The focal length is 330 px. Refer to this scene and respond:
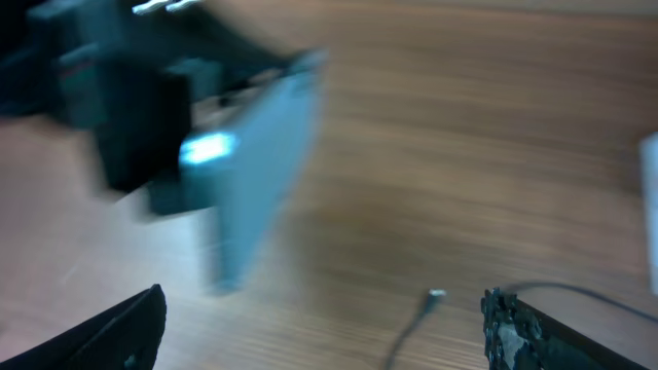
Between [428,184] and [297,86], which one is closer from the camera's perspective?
[297,86]

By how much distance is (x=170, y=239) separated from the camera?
47.2 centimetres

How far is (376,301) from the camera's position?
0.416 m

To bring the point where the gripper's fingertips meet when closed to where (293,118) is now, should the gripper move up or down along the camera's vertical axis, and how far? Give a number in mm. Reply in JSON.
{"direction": "up", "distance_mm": 68}

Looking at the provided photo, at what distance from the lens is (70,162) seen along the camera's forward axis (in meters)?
0.534

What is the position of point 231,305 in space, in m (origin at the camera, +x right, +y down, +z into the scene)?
(-0.122, 0.159, 0.433)

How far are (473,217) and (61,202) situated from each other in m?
0.609

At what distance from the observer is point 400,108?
502 mm

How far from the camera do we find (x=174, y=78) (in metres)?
0.191

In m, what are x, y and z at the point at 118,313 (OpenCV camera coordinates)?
(-0.047, 0.029, 0.075)

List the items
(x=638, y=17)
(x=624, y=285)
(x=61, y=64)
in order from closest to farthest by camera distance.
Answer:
(x=61, y=64)
(x=624, y=285)
(x=638, y=17)

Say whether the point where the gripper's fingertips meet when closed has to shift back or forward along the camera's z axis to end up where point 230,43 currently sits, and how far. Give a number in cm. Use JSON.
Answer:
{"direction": "forward", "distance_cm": 6.3}

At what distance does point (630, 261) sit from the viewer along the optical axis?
0.399 metres

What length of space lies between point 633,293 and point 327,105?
45.6cm

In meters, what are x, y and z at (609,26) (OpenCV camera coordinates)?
(0.435, -0.243, 0.508)

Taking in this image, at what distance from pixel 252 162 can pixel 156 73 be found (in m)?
0.101

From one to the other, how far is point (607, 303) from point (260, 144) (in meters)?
0.467

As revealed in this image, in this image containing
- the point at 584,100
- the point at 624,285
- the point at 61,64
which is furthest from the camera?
the point at 584,100

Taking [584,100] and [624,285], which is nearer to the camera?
[624,285]

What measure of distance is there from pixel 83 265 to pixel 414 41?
1.987 ft

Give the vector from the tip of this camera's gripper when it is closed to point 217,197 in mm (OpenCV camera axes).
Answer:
(-33, -31, 7)

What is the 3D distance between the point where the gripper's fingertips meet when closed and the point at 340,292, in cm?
34.6

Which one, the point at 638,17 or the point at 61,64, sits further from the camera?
the point at 638,17

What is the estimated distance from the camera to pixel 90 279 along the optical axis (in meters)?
0.466

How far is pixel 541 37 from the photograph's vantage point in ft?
1.691

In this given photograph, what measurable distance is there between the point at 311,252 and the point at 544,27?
0.502m

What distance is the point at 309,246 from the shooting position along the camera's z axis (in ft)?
1.470
